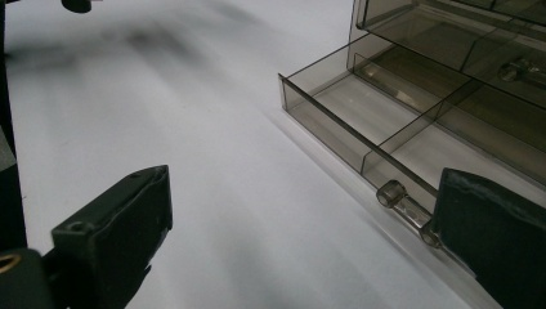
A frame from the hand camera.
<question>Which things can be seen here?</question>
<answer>A see-through plastic drawer unit, a white surface and two dark gripper fingers.</answer>
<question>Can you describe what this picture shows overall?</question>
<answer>A smoky, see-through plastic drawer unit stands on a white surface, with one of its drawers pulled out. Two dark gripper fingers reach in from the lower left and lower right. Soft shadows fall across the white surface.</answer>
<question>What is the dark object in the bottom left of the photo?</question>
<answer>It is one of the gripper's fingers.</answer>
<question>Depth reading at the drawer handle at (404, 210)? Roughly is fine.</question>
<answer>132 mm</answer>
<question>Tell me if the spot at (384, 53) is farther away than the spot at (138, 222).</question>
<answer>yep</answer>
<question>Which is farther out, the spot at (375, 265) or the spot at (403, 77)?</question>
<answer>the spot at (403, 77)</answer>
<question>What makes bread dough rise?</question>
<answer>Gas made by yeast</answer>
